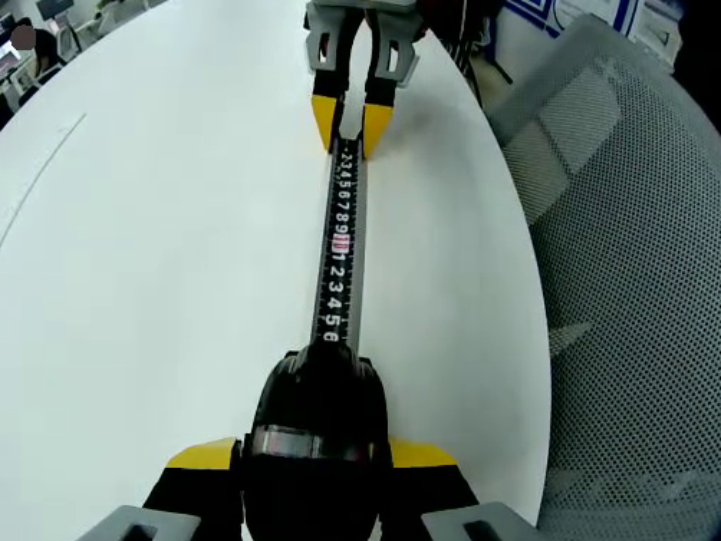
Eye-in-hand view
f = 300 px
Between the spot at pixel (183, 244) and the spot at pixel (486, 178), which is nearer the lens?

the spot at pixel (183, 244)

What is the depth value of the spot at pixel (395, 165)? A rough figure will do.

25 cm

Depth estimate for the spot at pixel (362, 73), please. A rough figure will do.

32 cm

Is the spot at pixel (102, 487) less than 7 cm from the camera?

nope

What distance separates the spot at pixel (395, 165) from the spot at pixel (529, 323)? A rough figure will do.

16 cm

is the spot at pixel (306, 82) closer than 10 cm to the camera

nope

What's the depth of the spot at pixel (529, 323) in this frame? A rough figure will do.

19 cm

